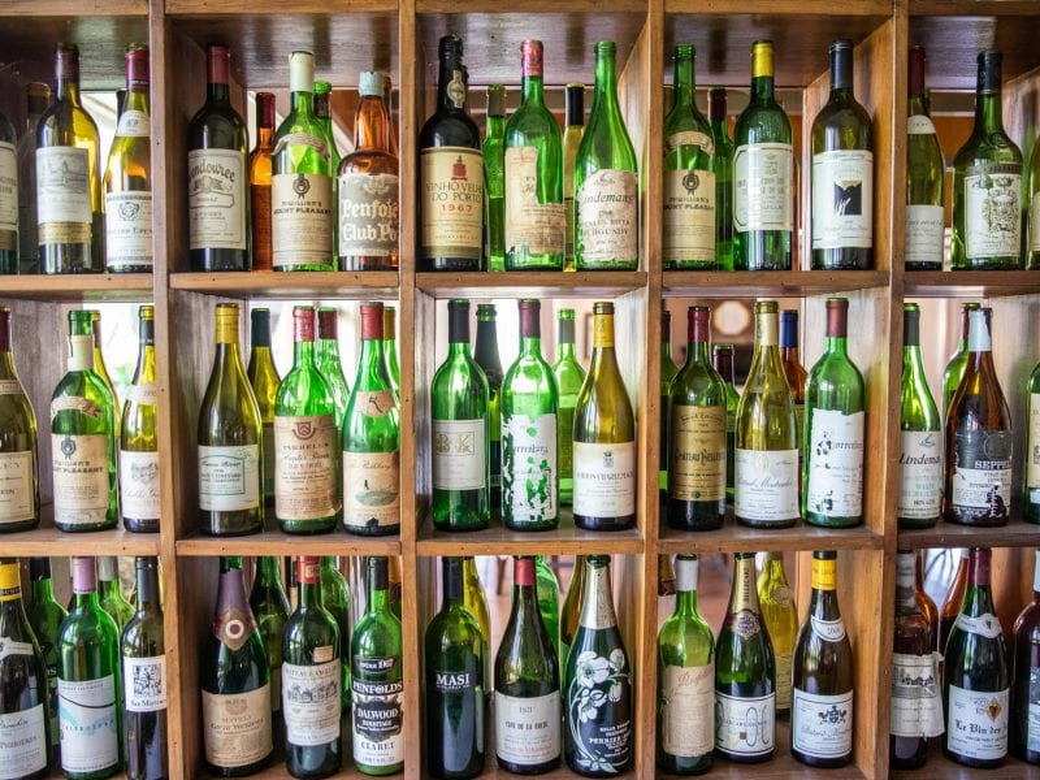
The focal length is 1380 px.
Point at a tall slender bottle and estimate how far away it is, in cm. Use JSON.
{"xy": [534, 176], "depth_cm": 180.6}
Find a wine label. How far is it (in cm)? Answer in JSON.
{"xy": [451, 202], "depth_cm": 178.1}
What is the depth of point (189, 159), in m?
1.81
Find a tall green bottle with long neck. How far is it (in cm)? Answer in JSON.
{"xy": [459, 433], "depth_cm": 181.5}
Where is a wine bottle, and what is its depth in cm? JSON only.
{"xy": [451, 173], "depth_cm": 178.1}
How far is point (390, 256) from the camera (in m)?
1.80
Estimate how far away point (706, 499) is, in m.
1.83
